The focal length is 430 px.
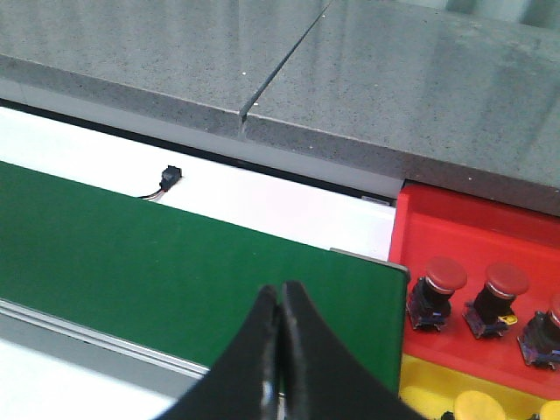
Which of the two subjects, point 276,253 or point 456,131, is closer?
point 276,253

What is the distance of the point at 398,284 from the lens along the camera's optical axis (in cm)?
39.7

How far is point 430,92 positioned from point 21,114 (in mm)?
630

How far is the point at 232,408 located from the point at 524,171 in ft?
1.774

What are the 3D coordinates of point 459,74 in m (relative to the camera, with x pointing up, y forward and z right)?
(0.208, 0.721, 0.303)

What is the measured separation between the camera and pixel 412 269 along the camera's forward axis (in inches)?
19.74

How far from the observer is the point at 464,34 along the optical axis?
884 mm

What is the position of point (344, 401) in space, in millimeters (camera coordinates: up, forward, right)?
(-30, 65, 10)

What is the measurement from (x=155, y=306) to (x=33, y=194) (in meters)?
0.198

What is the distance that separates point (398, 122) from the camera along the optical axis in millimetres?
576

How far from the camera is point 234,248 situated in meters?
0.413

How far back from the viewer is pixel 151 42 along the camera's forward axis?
701 mm

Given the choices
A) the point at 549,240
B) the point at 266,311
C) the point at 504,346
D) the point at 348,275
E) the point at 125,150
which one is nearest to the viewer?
the point at 266,311

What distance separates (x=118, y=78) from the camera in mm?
598

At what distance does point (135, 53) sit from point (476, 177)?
0.515 meters

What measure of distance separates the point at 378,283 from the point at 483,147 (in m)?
0.264

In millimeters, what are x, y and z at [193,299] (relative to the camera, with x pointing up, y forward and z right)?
(-85, 367, -71)

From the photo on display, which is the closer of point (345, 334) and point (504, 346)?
point (345, 334)

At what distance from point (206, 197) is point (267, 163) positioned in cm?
10.0

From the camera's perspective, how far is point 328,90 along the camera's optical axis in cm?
63.2

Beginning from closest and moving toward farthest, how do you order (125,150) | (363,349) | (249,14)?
(363,349) → (125,150) → (249,14)

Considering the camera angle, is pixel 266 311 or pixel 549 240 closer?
pixel 266 311

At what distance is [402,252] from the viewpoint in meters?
0.485
